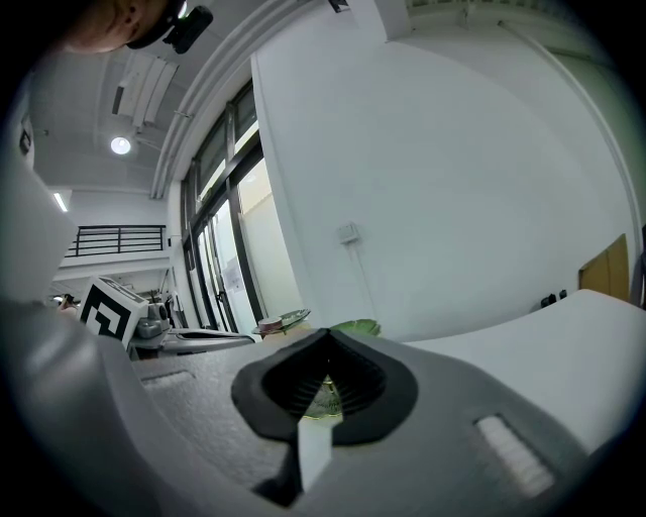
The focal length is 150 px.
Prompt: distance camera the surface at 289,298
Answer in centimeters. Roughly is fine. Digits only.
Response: 134

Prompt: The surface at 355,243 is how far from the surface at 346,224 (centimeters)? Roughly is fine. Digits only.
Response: 10

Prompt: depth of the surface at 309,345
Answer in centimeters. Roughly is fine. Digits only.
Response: 8

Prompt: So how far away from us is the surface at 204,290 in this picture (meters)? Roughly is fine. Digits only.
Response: 2.32

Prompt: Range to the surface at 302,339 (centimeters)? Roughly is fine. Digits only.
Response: 9

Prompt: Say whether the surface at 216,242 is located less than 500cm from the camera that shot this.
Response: Yep

